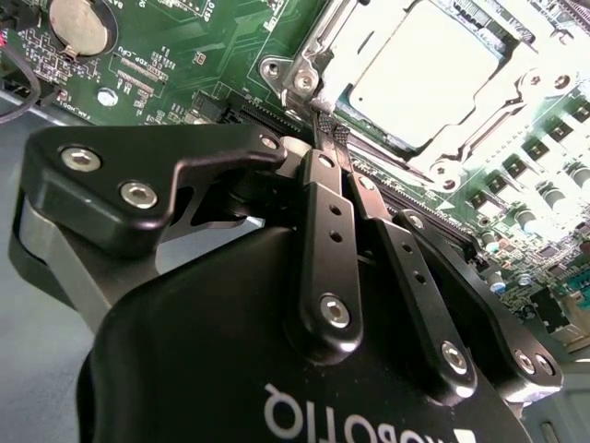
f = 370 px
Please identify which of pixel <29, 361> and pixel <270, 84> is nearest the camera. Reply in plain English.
That's pixel <270, 84>.
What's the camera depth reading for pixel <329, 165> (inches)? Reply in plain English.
Somewhere near 5.0 inches.
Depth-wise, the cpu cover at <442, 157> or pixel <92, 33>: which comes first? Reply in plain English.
Pixel <92, 33> is the nearer one.
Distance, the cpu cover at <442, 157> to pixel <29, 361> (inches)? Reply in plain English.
Straight line: 11.2 inches.
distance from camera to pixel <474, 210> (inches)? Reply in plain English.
Looks like 7.0 inches.
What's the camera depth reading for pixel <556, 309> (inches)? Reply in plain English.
It's 7.8 inches away.
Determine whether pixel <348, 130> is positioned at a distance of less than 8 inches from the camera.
yes
